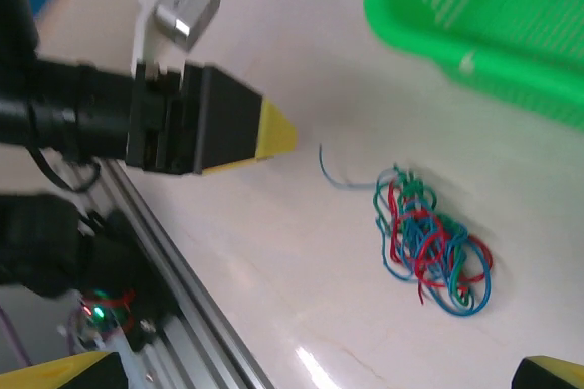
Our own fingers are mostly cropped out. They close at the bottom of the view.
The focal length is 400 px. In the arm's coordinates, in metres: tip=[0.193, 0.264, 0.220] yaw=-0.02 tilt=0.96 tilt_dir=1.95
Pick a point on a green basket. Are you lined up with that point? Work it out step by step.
Green basket: at (552, 52)
Going straight down, the gripper lands at: (465, 386)
Offset right in the image: about 0.094 m
Offset up in the image: about 0.228 m
Image right, in the arm's axes = (cos(yaw), sin(yaw)) = (cos(-0.02), sin(-0.02)) = (1.000, -0.020)
Image up, in the arm's axes = (-sin(yaw), cos(yaw)) = (0.020, 1.000)
Move = offset right * image right + offset up * image up = 0.094 * (1.000, -0.020) + 0.228 * (0.020, 1.000) = (0.099, 0.226) m
Goal = tip + move = (0.193, 0.264) + (0.099, 0.226) = (0.292, 0.490) m
Distance to move = sqrt(0.099^2 + 0.226^2) = 0.247 m
Lined up (within 0.02 m)? 0.247 >= 0.02, so no
